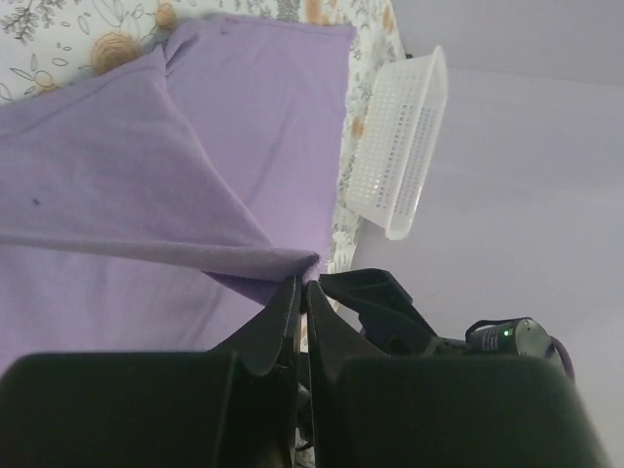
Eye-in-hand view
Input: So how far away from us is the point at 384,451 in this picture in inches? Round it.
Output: 1 inch
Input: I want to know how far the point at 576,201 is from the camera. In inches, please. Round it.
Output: 32 inches
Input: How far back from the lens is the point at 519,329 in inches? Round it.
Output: 12 inches
